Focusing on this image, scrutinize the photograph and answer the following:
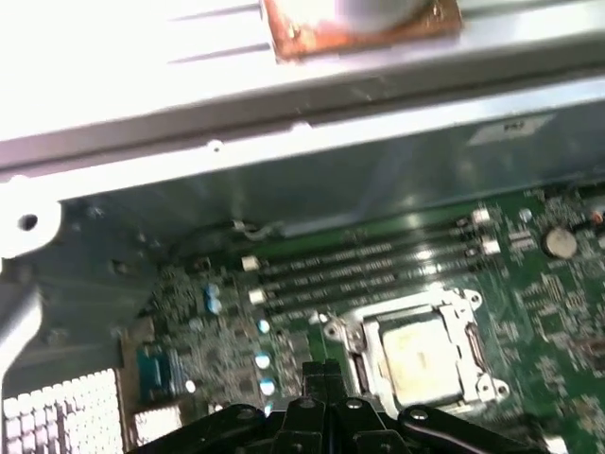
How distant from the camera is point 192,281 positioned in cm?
23.7

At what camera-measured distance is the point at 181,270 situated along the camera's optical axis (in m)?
0.238

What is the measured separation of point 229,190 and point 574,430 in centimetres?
24.8

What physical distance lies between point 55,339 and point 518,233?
0.263 m

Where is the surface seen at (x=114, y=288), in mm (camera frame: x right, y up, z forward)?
(-75, -23, 150)

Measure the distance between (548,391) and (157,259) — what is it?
246 millimetres

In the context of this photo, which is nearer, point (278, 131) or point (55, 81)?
point (278, 131)

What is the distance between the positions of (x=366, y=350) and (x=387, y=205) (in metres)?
0.088

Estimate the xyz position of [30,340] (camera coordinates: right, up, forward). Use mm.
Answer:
(-76, -31, 104)

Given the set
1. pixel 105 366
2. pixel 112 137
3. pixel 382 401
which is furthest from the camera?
pixel 382 401

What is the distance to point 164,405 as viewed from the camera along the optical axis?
0.198 meters

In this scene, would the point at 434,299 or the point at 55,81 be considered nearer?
the point at 434,299

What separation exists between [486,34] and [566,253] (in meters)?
0.191

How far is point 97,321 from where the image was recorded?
0.146m

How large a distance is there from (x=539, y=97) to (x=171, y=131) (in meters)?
0.102

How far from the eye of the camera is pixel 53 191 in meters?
0.095

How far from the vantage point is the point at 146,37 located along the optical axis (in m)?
0.302

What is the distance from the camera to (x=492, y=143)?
15.5 centimetres

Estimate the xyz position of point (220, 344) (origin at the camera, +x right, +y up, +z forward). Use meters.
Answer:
(-0.049, -0.070, 0.229)

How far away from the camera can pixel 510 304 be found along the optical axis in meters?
0.239

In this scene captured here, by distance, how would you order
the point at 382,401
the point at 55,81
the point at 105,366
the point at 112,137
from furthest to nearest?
the point at 55,81
the point at 382,401
the point at 105,366
the point at 112,137

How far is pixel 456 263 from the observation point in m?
0.242

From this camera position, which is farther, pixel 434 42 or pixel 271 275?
pixel 434 42
